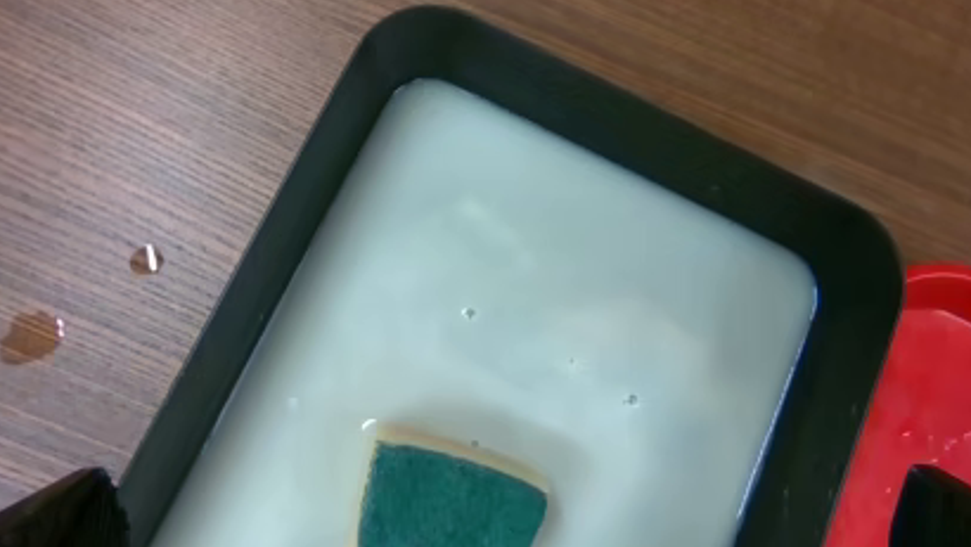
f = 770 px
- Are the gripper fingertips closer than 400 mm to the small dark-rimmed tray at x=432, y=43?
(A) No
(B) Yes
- (B) Yes
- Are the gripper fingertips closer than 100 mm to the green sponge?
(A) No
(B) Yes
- (A) No
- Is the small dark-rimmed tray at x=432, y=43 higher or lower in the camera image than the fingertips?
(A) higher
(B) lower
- (A) higher
